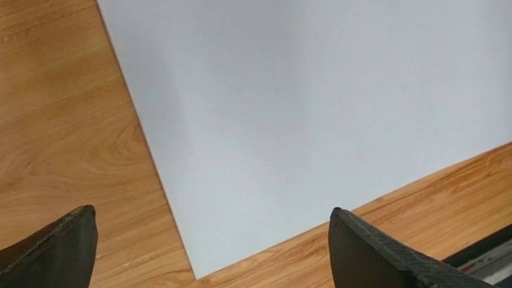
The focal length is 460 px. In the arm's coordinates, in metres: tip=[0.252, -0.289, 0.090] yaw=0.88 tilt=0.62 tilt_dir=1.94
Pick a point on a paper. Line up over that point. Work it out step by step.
Paper: pixel (354, 40)
Spot straight below the gripper: (157, 148)
Offset right in the picture ≈ 0.103 m
Offset up in the picture ≈ 0.050 m
Picture right, in the arm's axes = (cos(yaw), sin(yaw)) = (cos(0.88), sin(0.88)) = (0.637, 0.771)
Picture up, in the arm's axes = (-sin(yaw), cos(yaw)) = (-0.771, 0.637)
Move = offset right × picture right + offset up × picture up = 0.103 × (0.637, 0.771) + 0.050 × (-0.771, 0.637) = (0.027, 0.111) m
Target = tip + move = (0.252, -0.289) + (0.027, 0.111) = (0.279, -0.178) m
Distance to move = √(0.027² + 0.111²) = 0.114 m
Lined up before moving (within 0.02 m)? 0.114 ≥ 0.02, so no
